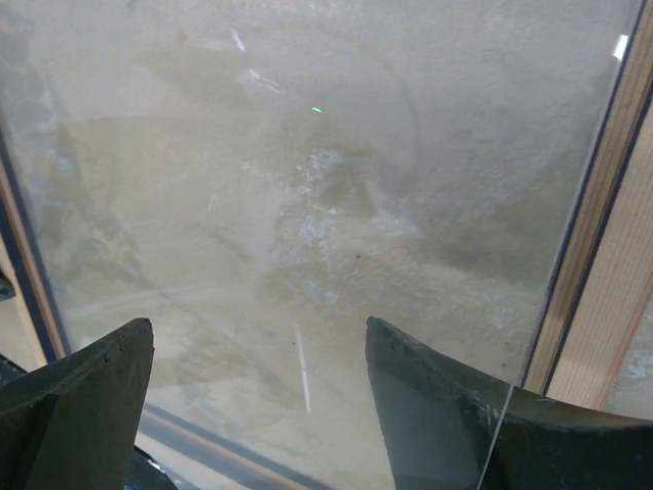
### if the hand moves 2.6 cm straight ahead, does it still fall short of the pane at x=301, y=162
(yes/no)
Yes

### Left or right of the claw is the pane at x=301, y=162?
Right

